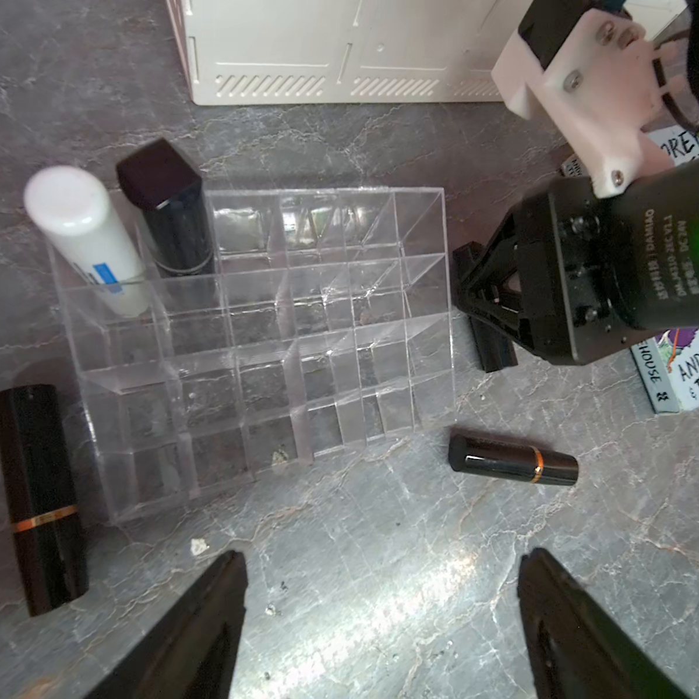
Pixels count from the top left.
I'm trying to aim at the black lipstick at column 170, row 205 — tell me the sideways and up/down shift. Tell me briefly.
Jog 56 millimetres to the left and 72 millimetres up.
Robot, how far forward along the gripper's pointing direction is the white lipstick at column 85, row 242 from your fingertips? Tell me briefly.
44 millimetres or so.
Along the approach direction, how far must the gripper still advance to reach the black lipstick at column 170, row 205? Tell me briefly.
About 46 millimetres.
How far is the white lipstick at column 85, row 242 from the tool's pointing line, up or down, in the wrist camera image? Tell me briefly.
The white lipstick at column 85, row 242 is 64 millimetres up.
The gripper needs to line up with the white lipstick at column 85, row 242; what side-to-side move does that take? Tell me briefly.
Approximately 80 millimetres to the left.
